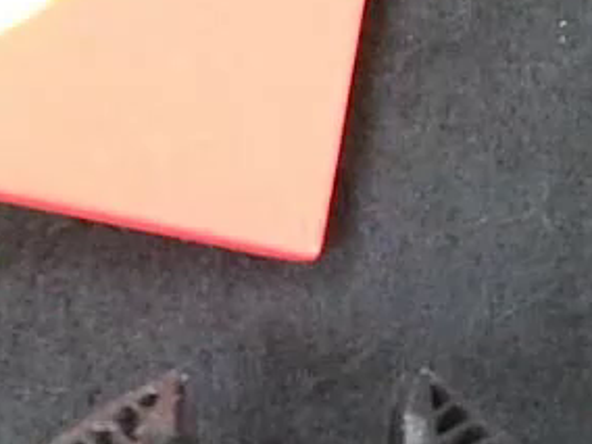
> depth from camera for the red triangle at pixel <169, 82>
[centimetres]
I'd say 13.1 cm.
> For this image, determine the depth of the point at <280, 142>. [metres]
The camera is 0.132 m from the point at <280, 142>.
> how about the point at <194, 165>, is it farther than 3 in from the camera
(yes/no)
Yes
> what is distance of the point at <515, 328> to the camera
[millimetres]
About 140 mm.
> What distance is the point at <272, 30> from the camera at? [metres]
0.136 m, roughly.
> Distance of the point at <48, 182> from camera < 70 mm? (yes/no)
No
